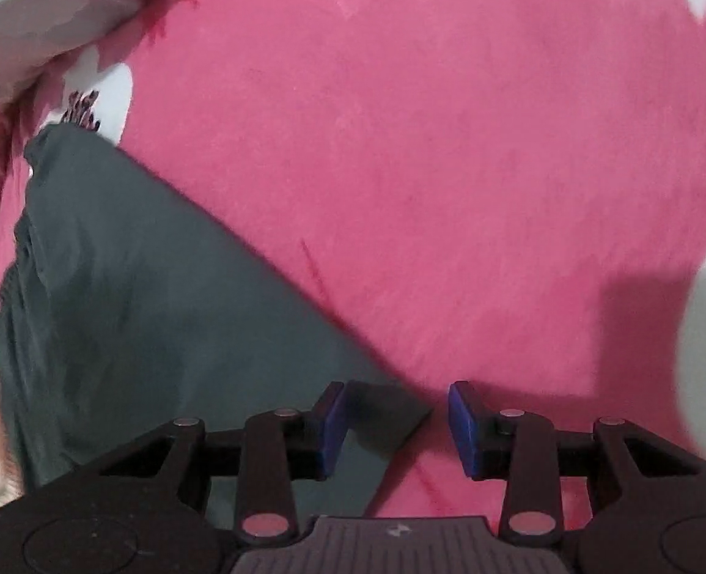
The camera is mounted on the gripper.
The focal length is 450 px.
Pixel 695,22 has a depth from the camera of 11.4 centimeters.
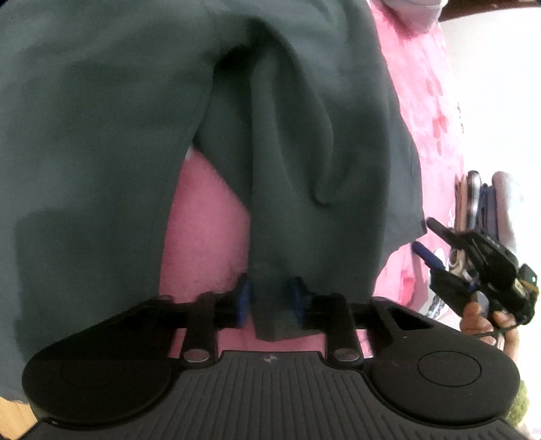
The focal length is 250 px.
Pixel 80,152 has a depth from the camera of 8.6 centimeters.
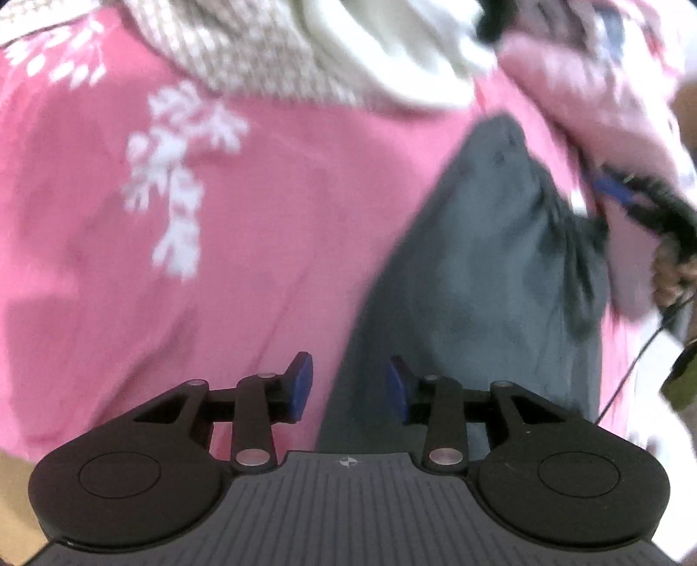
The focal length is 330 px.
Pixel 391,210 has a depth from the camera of 24.0 centimeters.
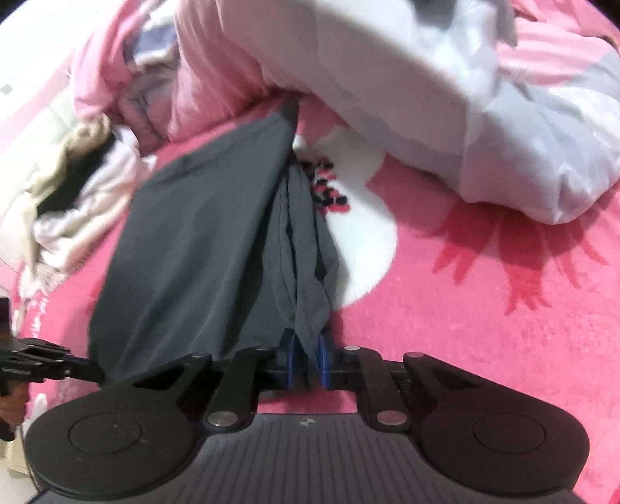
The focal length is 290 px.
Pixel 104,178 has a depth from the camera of 43.0 centimeters.
